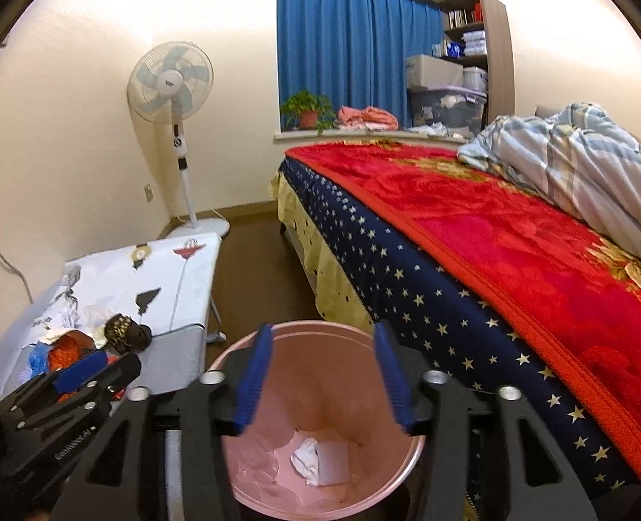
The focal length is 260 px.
[request] Q: distance between the spot at (490, 314) and the spot at (192, 394)? Give it in centimetres.
[reply] 20.3 cm
[request] Checking: how far is the spot at (303, 243) from my camera right now? Give it in centimetres.
[reply] 71.5 cm
[request] Can you tell if the spot at (329, 169) is more than 100 cm away from the camera?
[reply] no
[request] Which sits in front relative to the camera, the spot at (304, 299) or the spot at (237, 57)?
[reply] the spot at (304, 299)
